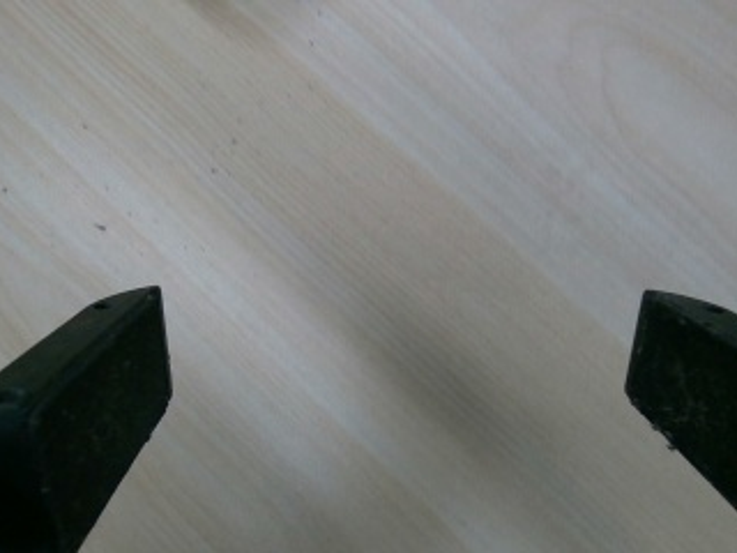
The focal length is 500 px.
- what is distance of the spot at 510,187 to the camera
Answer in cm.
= 16.6
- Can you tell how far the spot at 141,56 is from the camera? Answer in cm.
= 17.6
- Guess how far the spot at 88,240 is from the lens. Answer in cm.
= 17.5
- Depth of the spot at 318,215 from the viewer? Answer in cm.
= 17.0
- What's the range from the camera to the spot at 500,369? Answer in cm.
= 16.4
